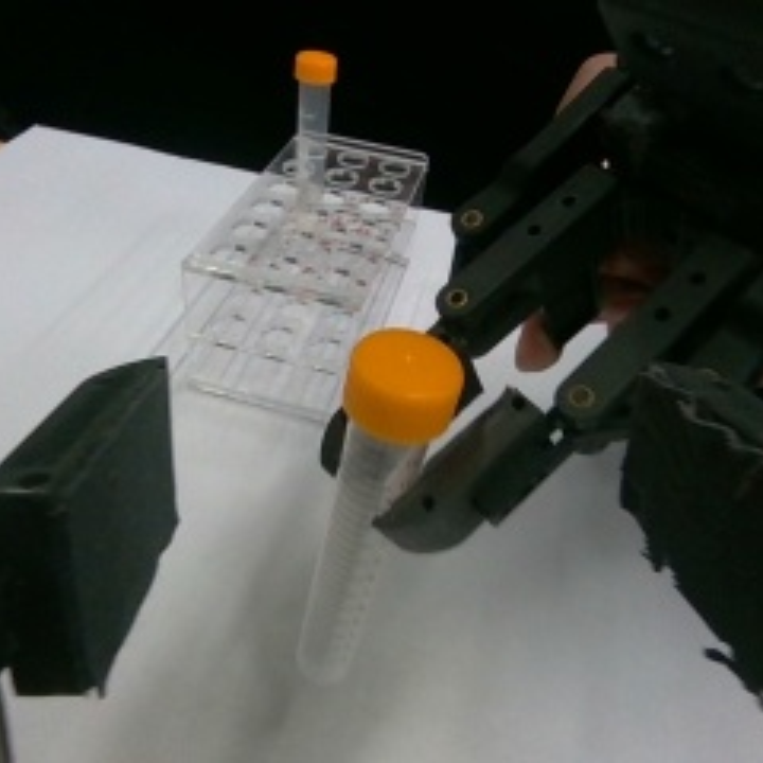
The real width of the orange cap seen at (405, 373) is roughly 2.0 centimeters.
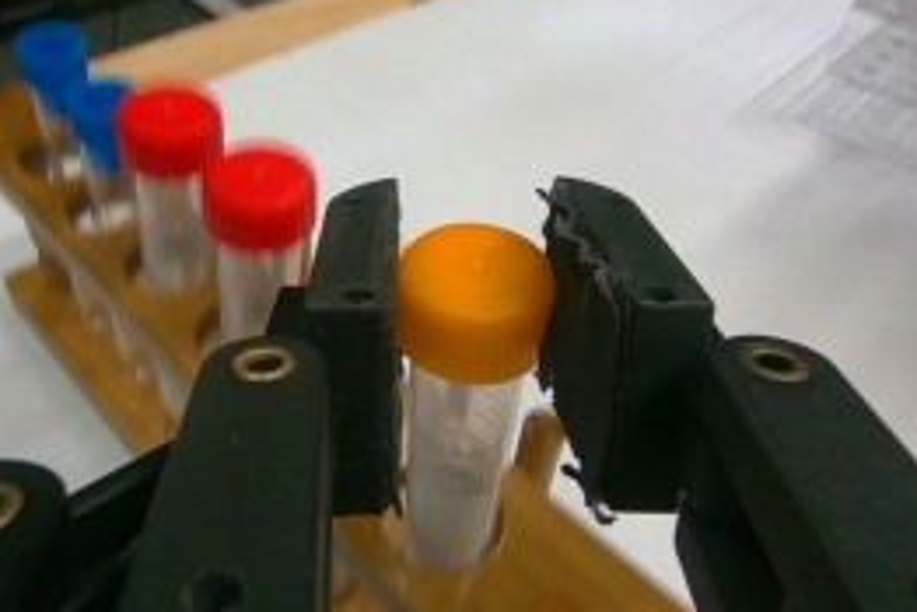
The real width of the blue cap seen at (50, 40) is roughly 1.5 centimeters.
